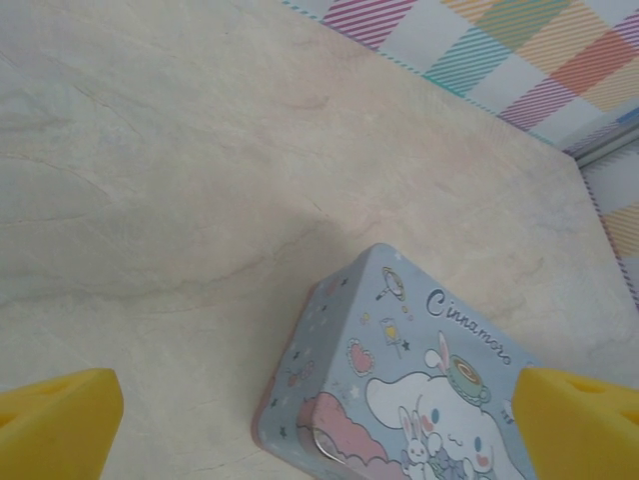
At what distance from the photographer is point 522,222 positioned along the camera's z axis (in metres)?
0.523

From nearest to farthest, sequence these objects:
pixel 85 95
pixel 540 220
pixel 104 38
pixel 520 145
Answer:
pixel 85 95 → pixel 104 38 → pixel 540 220 → pixel 520 145

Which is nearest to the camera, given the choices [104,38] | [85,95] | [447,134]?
[85,95]

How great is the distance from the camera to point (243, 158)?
314mm

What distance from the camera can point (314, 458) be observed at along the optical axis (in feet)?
0.614

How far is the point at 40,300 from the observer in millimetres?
204

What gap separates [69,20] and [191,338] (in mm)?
245

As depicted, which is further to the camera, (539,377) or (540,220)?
(540,220)

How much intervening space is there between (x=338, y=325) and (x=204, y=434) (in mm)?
99

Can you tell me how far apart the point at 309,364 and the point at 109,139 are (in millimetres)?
196

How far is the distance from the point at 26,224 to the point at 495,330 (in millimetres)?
300

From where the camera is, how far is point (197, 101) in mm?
313

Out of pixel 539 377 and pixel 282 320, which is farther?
pixel 282 320

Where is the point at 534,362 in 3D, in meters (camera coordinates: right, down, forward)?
(0.157, 0.086, 0.276)

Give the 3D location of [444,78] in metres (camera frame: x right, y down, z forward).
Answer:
(0.192, -0.238, 0.571)

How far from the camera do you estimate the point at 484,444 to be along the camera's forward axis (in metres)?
0.226

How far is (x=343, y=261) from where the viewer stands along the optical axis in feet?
1.070

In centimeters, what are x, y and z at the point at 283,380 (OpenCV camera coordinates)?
(-1.9, 8.4, 23.7)

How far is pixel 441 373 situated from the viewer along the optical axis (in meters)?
0.230

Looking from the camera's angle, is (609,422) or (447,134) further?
(447,134)

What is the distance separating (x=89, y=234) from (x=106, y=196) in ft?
0.092

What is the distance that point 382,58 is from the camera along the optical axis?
49.8 centimetres

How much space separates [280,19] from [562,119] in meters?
0.538
